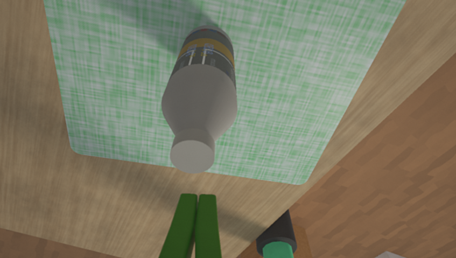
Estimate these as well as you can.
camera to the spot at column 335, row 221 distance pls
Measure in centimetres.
Approx. 183.3cm.

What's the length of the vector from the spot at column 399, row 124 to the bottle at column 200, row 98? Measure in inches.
Approx. 57.4in.

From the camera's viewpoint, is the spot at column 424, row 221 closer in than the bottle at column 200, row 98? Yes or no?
No.

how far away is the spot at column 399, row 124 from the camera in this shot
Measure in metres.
Approx. 1.349m.

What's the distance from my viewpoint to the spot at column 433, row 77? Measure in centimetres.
Approx. 119.8cm.

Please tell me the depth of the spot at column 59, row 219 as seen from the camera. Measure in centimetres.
Approx. 54.9cm.

